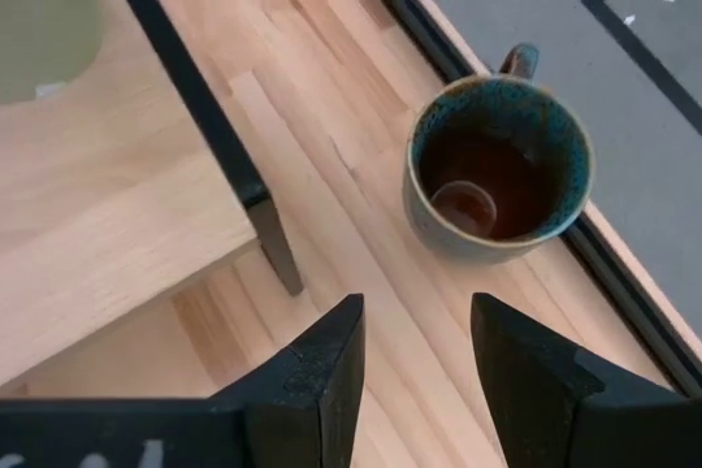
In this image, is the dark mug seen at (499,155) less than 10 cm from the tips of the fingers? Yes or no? No
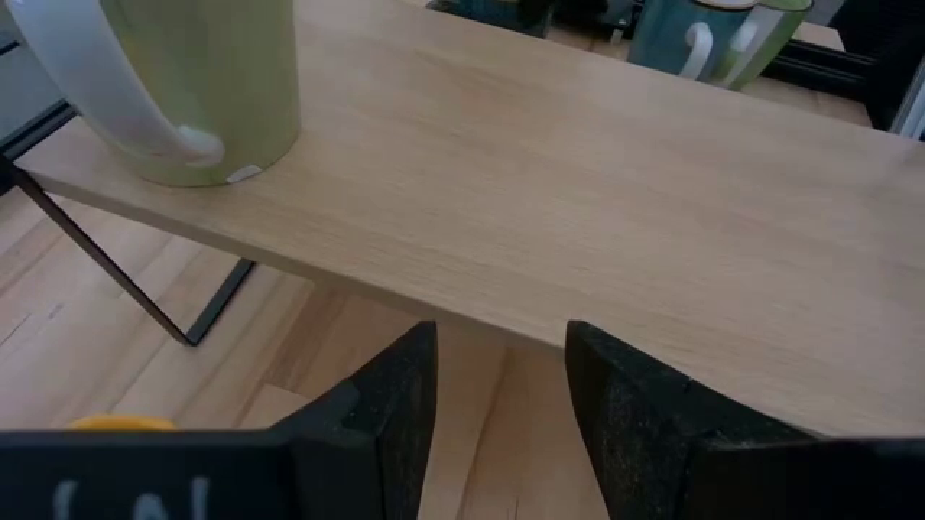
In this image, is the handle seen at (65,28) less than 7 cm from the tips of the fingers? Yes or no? No
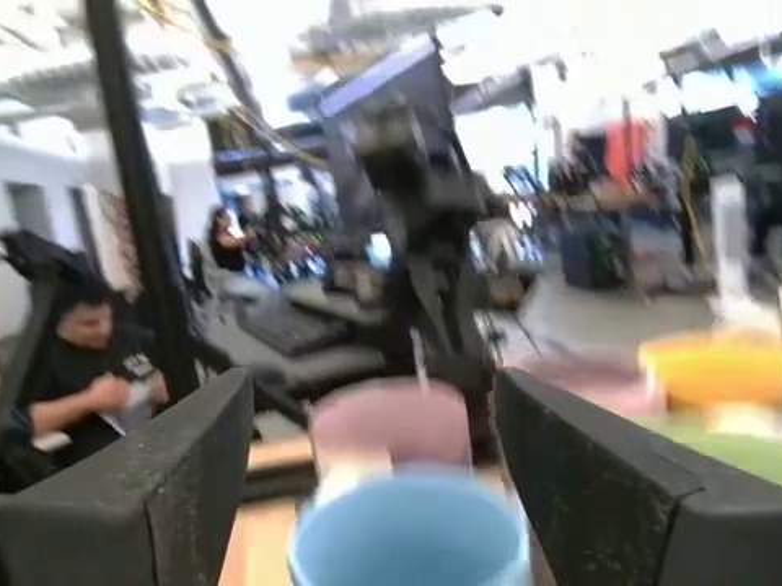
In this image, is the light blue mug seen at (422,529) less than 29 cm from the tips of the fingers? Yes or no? Yes
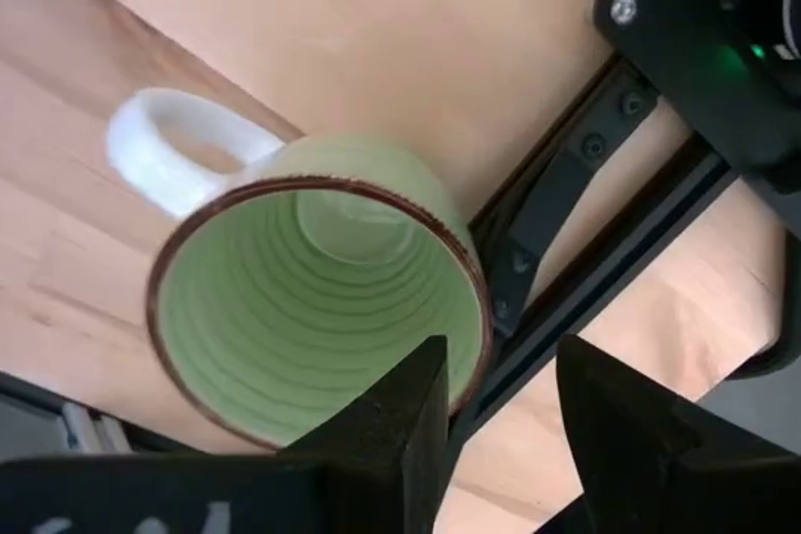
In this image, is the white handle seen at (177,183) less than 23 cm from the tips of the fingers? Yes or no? Yes
